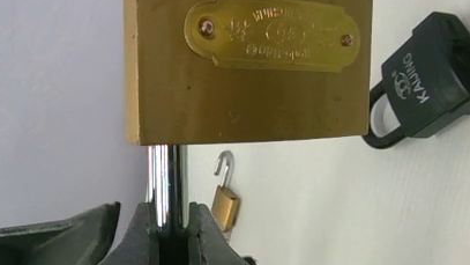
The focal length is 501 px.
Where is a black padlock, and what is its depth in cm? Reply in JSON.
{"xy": [435, 87], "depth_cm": 26.6}
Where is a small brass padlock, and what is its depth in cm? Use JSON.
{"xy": [224, 205], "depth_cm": 50.7}
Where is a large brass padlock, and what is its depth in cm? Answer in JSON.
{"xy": [249, 22], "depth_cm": 11.1}
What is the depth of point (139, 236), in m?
0.113
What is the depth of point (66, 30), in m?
0.690
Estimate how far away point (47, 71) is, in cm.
69.2
